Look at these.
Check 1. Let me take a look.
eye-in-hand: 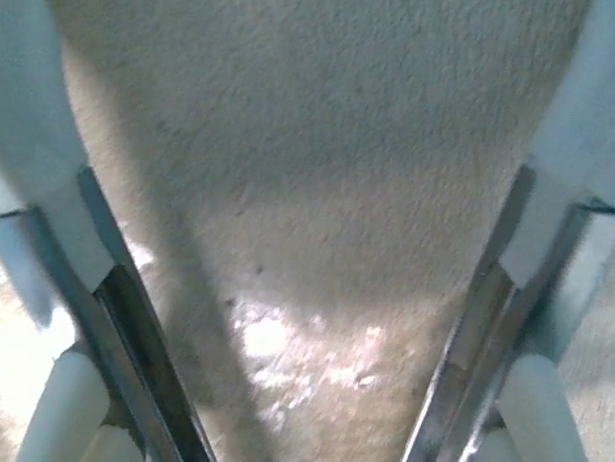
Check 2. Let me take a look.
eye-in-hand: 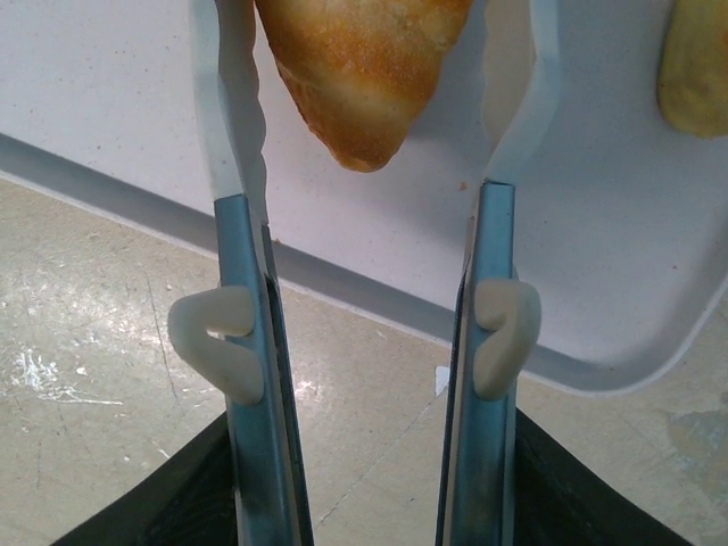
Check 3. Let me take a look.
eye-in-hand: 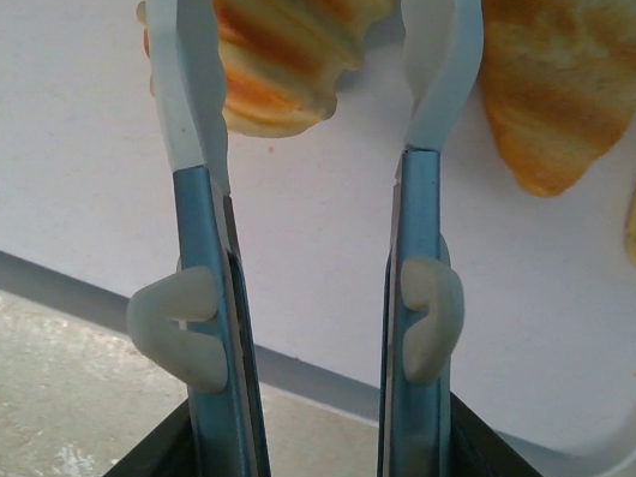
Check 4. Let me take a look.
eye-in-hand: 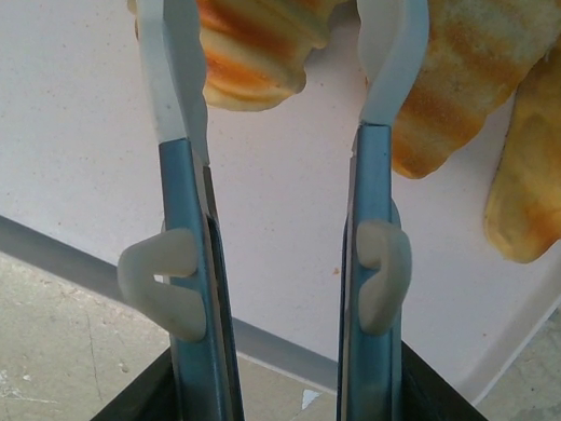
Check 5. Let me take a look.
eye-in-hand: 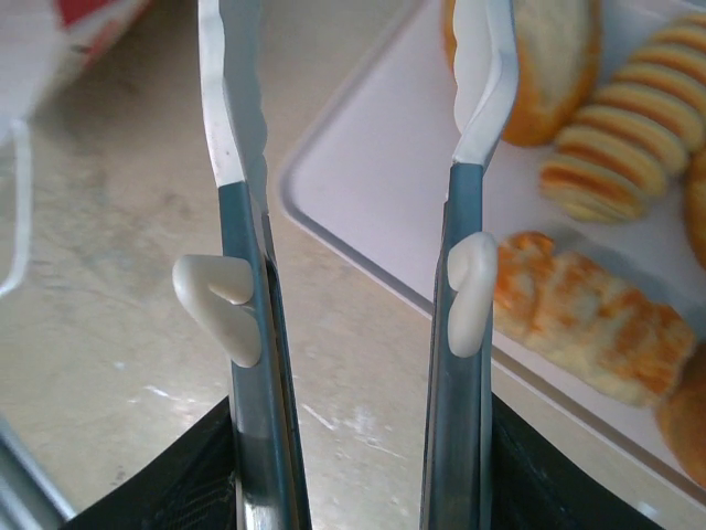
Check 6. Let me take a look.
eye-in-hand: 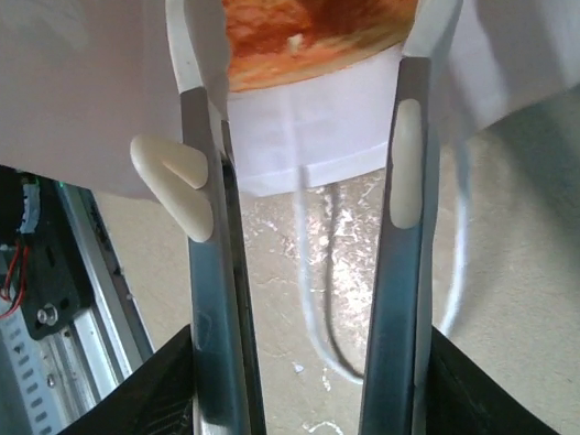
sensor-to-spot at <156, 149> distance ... 3.4 inches
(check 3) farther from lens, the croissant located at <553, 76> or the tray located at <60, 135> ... the tray
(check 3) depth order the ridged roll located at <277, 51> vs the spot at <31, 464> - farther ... the spot at <31, 464>
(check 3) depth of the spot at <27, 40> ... 6.3 inches
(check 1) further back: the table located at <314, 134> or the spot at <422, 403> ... the spot at <422, 403>
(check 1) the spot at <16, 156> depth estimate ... 2.4 inches
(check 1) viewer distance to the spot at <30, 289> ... 2.6 inches
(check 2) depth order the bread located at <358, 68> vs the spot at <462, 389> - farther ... the bread located at <358, 68>
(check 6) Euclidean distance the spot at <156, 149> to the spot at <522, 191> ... 5.4 inches
